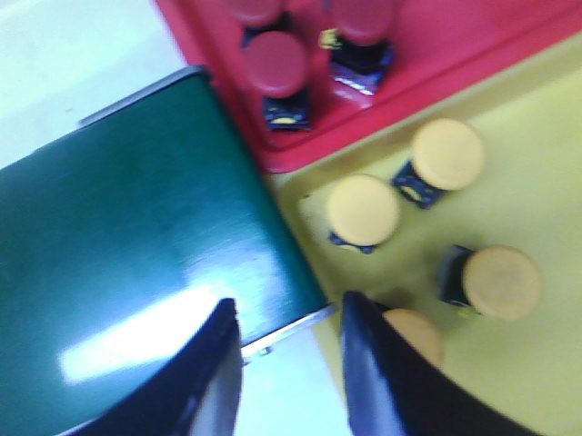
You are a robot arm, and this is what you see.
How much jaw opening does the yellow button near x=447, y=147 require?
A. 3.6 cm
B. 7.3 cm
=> A
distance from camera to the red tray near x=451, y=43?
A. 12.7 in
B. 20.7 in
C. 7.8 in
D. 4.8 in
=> A
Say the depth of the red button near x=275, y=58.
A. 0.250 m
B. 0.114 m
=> A
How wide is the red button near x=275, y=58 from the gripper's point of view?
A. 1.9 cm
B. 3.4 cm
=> B
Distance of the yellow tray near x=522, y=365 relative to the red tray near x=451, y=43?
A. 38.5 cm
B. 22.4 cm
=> B
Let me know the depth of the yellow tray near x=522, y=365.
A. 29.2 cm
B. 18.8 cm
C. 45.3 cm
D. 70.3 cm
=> A
